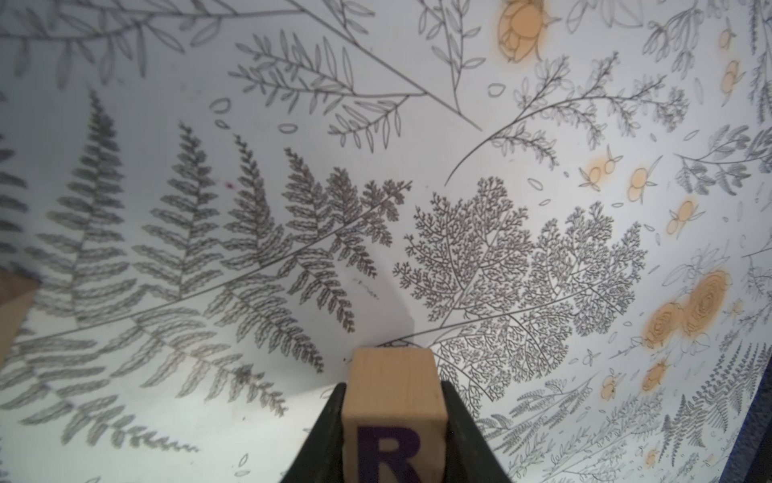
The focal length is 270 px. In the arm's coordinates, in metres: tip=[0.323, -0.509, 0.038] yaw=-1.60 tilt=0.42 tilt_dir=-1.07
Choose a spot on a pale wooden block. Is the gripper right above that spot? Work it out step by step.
Pale wooden block: pixel (392, 375)
Going straight down, the gripper lands at: (389, 393)
Error right in the picture: about -0.001 m
Error up in the picture: about 0.012 m
Picture right, in the arm's axes = (cos(yaw), sin(yaw)) = (cos(-1.60), sin(-1.60)) = (-0.029, -1.000)
Picture up, in the arm's axes = (-sin(yaw), cos(yaw)) = (1.000, -0.029)
Move = error right * picture right + error up * picture up = -0.001 * (-0.029, -1.000) + 0.012 * (1.000, -0.029) = (0.012, 0.001) m
New position = tip + move = (0.323, -0.509) + (0.012, 0.001) = (0.335, -0.508) m
Distance to move = sqrt(0.012^2 + 0.001^2) = 0.012 m
Lined up (within 0.02 m)? 0.012 < 0.02, so yes
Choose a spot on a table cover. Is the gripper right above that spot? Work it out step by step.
Table cover: pixel (293, 167)
Going straight down, the gripper lands at: (389, 393)
Error right in the picture: about -0.025 m
Error up in the picture: about 0.071 m
Picture right, in the arm's axes = (cos(yaw), sin(yaw)) = (cos(-1.60), sin(-1.60)) = (-0.029, -1.000)
Picture up, in the arm's axes = (-sin(yaw), cos(yaw)) = (1.000, -0.029)
Move = error right * picture right + error up * picture up = -0.025 * (-0.029, -1.000) + 0.071 * (1.000, -0.029) = (0.072, 0.023) m
New position = tip + move = (0.323, -0.509) + (0.072, 0.023) = (0.395, -0.486) m
Distance to move = sqrt(0.072^2 + 0.023^2) = 0.076 m
Lined up (within 0.02 m)? 0.076 >= 0.02, so no
